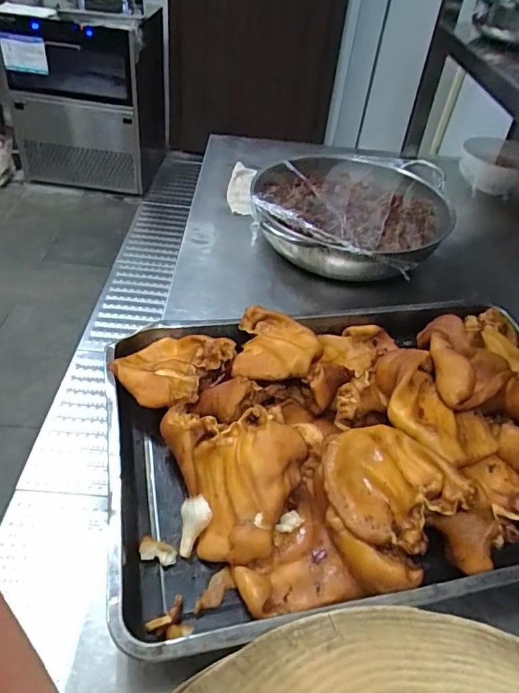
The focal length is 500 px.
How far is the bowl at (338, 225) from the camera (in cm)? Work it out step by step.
Edges: (252, 216), (455, 216)
True size ~ 36.8 cm
Apparent size = 455 - 252 = 203 px
Distance = focal length * true size / apparent size = 500 * 36.8 / 203 = 90.6 cm
